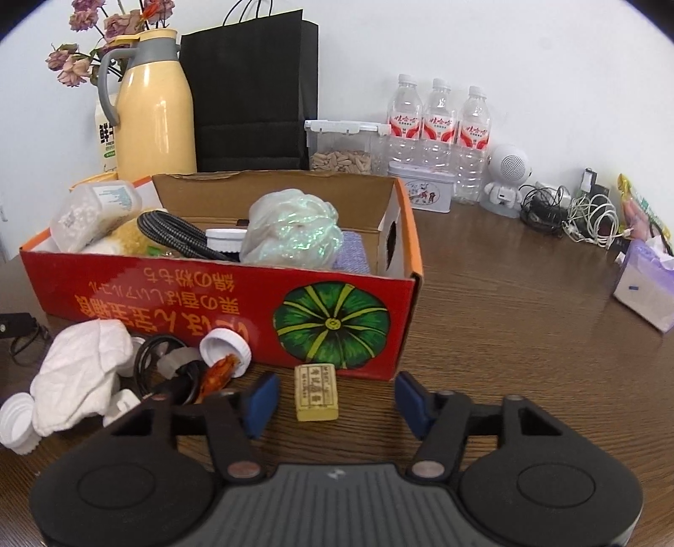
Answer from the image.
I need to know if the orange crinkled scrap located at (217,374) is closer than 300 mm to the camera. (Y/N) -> Y
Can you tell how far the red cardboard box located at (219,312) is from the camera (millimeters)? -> 161
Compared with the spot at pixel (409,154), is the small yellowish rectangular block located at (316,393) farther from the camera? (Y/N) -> N
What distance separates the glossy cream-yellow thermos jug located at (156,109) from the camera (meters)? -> 0.333
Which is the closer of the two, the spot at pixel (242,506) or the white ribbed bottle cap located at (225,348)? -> spot at pixel (242,506)
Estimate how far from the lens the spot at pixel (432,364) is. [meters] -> 0.193
